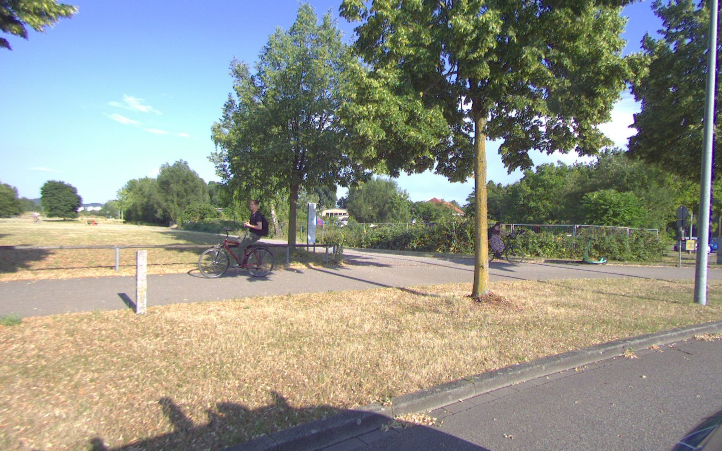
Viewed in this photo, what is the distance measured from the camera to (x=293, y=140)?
12.8 meters

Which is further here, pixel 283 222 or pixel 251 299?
pixel 283 222

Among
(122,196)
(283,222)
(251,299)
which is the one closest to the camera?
(251,299)

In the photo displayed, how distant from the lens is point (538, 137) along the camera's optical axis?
905 centimetres

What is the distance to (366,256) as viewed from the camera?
1659 cm

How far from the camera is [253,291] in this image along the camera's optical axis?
8434 millimetres

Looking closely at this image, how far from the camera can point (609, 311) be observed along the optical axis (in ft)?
24.9

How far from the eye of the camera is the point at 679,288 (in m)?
11.5

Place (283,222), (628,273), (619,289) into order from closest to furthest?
(619,289) → (628,273) → (283,222)

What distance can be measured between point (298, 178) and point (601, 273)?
35.6 feet

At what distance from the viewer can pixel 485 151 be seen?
25.7 ft

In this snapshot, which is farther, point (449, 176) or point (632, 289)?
point (632, 289)

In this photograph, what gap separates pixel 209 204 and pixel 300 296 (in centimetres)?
5880

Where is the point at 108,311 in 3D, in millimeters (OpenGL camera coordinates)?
(-3786, -1233, -6225)

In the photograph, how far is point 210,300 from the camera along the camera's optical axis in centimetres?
745

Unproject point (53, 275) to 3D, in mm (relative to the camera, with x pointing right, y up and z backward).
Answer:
(-6715, -1039, -9039)

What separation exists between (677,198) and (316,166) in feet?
97.9

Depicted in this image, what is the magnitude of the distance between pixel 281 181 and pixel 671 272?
14630mm

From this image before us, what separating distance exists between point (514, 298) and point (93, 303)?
23.9ft

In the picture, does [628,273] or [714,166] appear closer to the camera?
[714,166]

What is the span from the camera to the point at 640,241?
25277 mm

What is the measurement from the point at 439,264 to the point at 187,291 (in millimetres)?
8999

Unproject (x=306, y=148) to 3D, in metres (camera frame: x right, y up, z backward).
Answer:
(-1.71, 2.31, -13.09)
